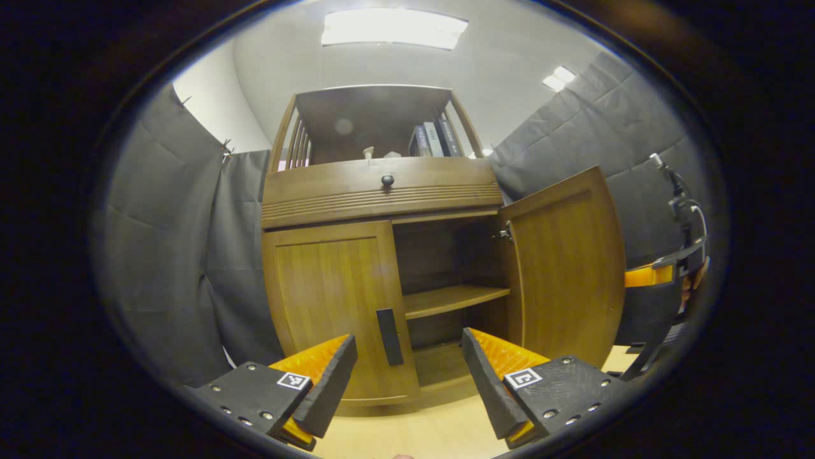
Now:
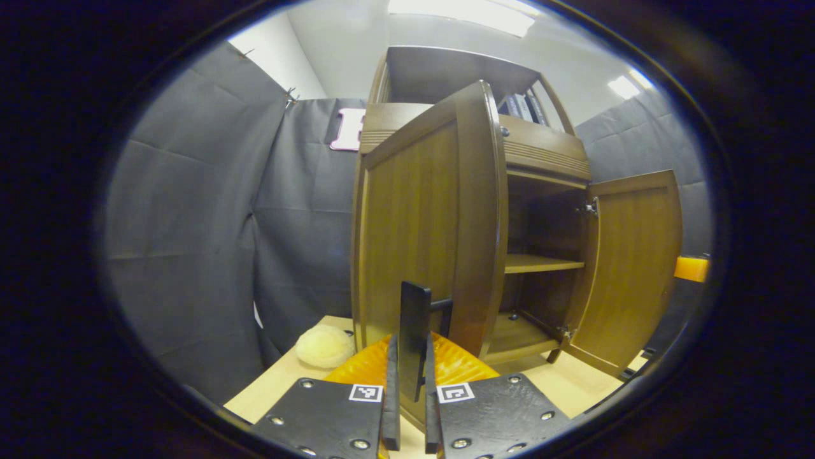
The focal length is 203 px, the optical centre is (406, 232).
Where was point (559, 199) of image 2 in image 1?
[479, 227]
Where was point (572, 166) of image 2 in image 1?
[476, 194]
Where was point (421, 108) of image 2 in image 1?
[306, 170]
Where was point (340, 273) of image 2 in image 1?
hidden
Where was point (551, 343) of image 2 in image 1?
hidden
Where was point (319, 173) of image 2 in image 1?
[257, 232]
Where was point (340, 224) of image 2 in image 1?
hidden
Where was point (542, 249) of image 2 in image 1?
[474, 279]
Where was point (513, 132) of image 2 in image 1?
[401, 178]
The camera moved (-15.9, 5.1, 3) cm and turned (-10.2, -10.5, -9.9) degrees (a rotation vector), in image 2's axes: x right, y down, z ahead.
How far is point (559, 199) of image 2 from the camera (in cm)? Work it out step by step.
In image 1: (479, 227)
Lens distortion: too large to triangulate
Depth ≈ 52.8 cm
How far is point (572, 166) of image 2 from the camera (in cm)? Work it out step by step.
In image 1: (476, 194)
Lens distortion: too large to triangulate
Depth ≈ 38.3 cm
